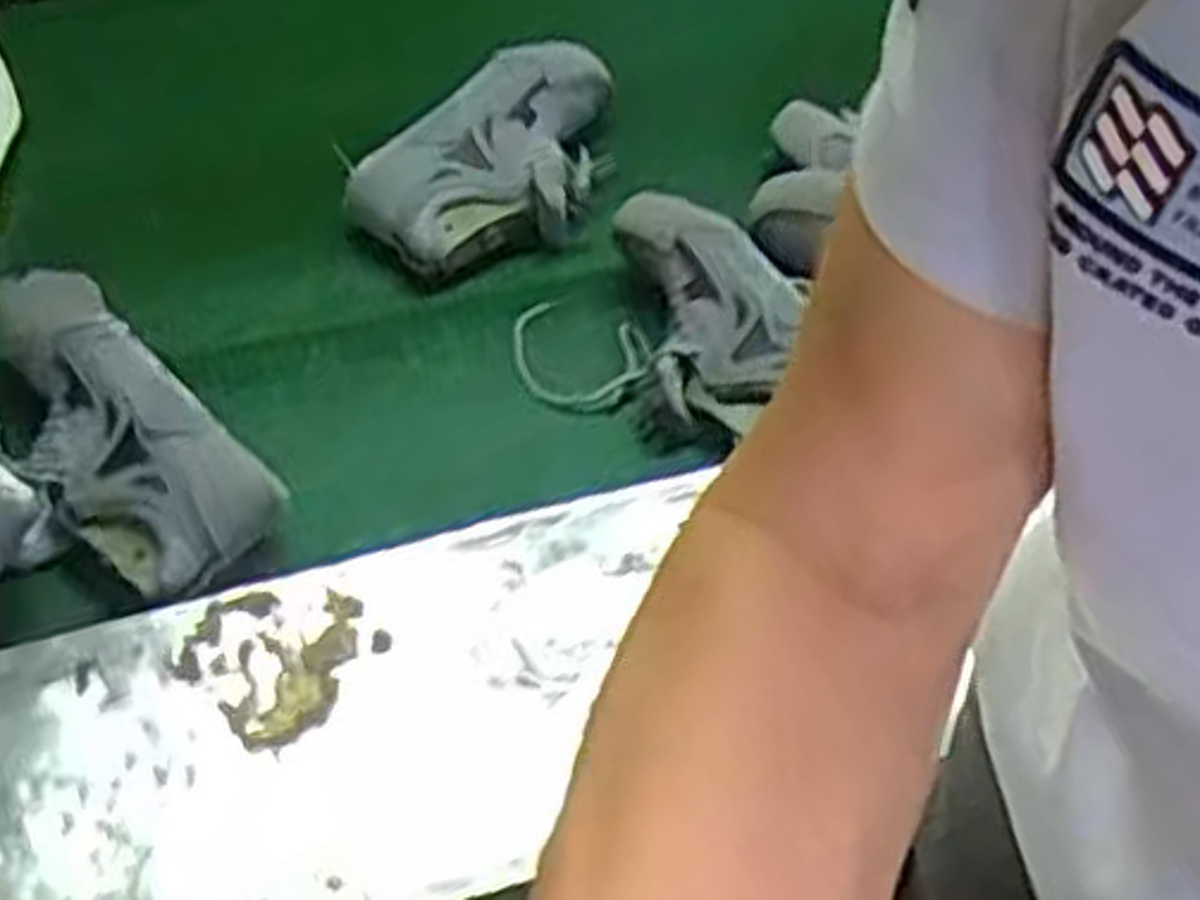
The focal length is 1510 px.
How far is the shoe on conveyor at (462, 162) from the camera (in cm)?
119.1
